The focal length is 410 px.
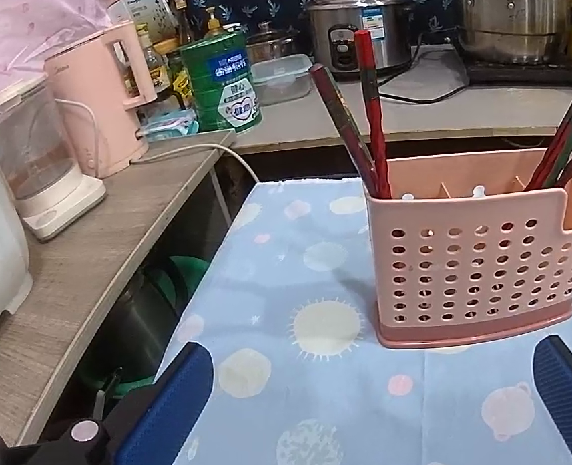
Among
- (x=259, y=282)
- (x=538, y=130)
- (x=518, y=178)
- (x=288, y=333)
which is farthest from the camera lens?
(x=538, y=130)

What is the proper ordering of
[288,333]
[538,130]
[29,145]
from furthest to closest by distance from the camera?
[29,145], [538,130], [288,333]

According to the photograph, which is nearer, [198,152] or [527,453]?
[527,453]

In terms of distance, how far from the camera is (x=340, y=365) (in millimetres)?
329

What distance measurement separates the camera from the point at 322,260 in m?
0.439

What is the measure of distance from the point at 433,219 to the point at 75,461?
0.788ft

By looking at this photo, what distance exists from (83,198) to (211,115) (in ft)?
0.975

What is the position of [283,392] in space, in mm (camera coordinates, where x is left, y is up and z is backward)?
(5, -131, -320)

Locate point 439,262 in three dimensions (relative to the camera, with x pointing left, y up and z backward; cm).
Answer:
(-10.7, -2.1, -27.2)

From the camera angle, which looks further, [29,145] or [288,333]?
[29,145]

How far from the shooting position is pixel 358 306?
0.376 m

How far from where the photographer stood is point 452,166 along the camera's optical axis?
0.294 meters

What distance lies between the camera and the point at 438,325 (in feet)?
1.019

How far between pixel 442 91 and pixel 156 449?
829 millimetres

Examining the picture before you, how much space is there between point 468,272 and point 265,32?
1017 mm

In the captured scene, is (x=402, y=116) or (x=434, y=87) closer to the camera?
(x=402, y=116)

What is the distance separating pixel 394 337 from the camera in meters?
0.330

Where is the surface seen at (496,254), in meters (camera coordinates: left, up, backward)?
(-0.147, -0.017, -0.261)

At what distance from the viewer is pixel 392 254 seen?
0.913 ft

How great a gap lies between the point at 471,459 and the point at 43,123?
2.586 ft

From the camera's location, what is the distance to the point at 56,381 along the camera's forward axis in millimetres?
326

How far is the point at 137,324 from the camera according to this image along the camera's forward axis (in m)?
0.645

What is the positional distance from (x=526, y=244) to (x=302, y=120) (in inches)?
22.57
